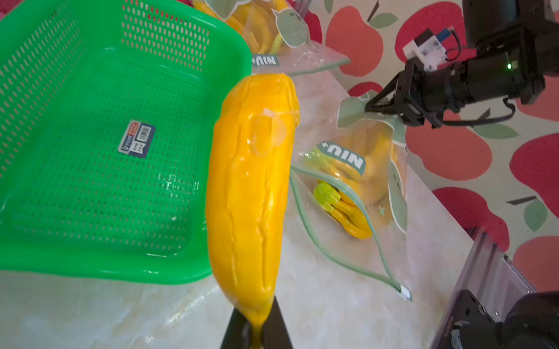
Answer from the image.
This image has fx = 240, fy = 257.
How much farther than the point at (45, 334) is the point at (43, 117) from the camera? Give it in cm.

6.7 cm

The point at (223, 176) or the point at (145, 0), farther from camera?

The point at (145, 0)

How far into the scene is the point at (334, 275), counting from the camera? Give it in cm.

36.5 cm

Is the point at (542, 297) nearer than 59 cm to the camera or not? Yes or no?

Yes

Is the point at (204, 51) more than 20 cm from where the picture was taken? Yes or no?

Yes

